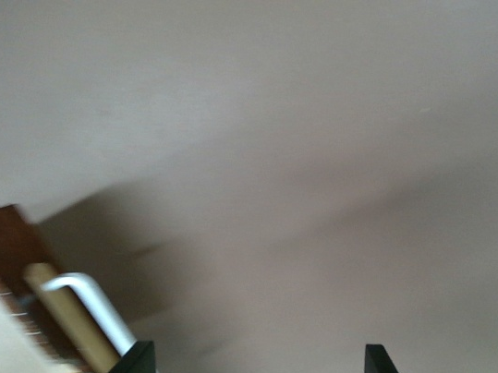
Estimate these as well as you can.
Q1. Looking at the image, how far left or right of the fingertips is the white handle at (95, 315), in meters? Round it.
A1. Left by 0.18 meters.

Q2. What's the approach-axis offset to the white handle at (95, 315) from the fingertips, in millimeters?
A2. 182 millimeters.

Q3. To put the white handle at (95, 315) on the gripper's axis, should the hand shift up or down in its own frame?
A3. Down.

